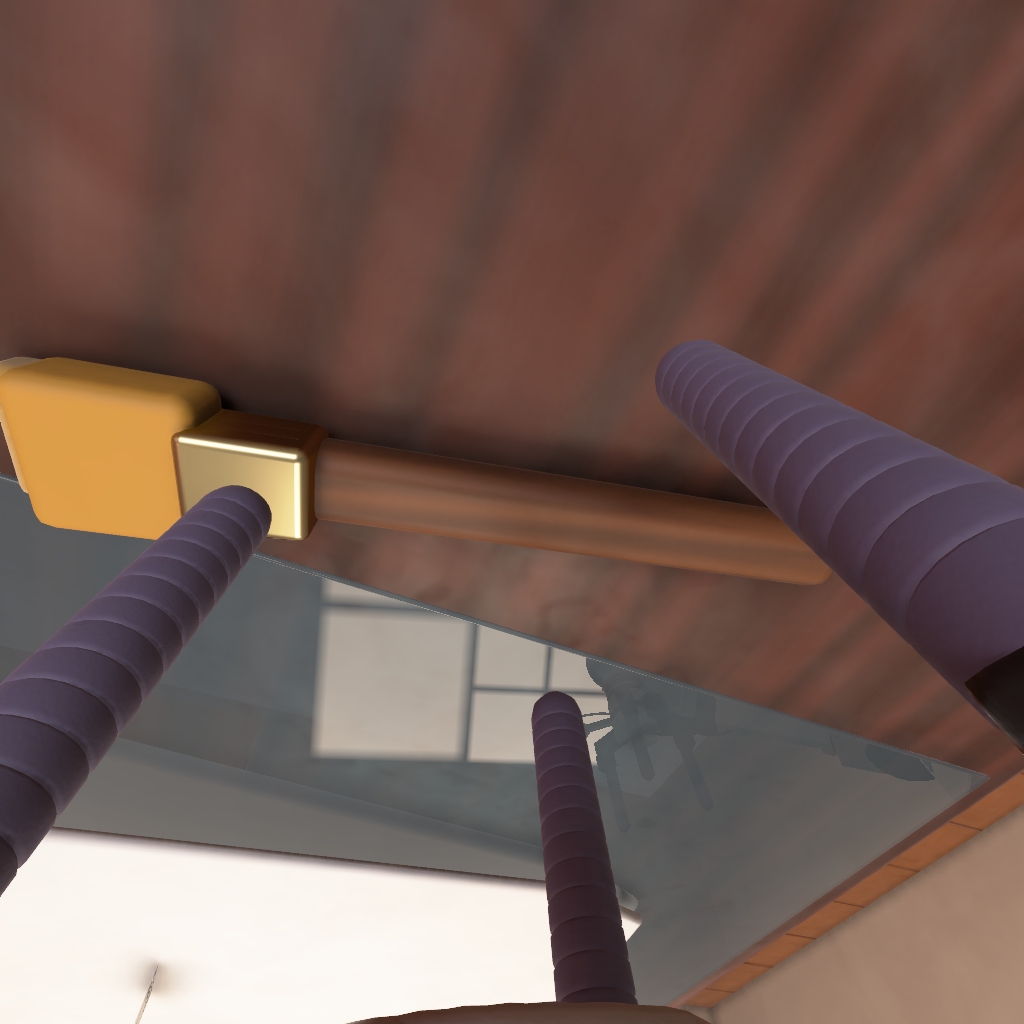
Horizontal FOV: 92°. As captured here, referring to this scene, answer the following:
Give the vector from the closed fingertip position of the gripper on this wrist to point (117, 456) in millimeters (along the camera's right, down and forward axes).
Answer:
(-113, -26, 7)

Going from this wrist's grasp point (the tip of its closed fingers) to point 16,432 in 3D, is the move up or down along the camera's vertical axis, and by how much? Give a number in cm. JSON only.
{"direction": "up", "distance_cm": 3.2}

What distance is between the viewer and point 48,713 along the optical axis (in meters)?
0.066

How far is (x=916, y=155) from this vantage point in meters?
0.145

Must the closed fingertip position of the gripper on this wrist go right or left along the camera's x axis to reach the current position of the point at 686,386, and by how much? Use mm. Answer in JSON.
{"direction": "right", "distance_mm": 39}

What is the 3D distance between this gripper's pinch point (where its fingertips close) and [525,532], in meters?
0.037

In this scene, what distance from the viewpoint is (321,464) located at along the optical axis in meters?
0.160

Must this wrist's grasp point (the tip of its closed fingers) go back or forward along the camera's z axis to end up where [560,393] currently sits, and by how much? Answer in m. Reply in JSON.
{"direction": "forward", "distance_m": 0.033}

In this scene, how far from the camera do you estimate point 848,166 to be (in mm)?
145

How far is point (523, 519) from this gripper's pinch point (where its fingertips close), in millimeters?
35

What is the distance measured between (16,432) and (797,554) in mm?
258

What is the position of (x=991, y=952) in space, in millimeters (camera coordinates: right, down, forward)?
(1621, 1489, 1673)

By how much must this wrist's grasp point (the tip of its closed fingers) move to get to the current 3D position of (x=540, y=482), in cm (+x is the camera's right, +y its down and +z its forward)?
(1.5, -2.0, 3.2)

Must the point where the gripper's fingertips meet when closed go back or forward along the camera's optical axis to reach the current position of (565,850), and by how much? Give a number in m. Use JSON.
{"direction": "back", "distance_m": 0.018}

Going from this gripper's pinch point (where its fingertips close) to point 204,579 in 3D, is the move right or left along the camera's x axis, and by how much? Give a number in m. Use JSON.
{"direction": "left", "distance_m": 0.055}

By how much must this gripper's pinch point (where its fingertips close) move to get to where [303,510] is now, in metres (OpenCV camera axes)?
(-0.062, -0.010, 0.018)

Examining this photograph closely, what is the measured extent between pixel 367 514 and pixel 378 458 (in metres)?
0.020

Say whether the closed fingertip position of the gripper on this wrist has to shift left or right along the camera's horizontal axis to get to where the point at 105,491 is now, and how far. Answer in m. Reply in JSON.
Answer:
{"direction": "left", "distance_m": 0.120}

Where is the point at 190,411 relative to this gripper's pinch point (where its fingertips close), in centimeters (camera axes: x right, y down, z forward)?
(-9.0, -3.9, 0.6)

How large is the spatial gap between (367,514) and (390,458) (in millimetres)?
21
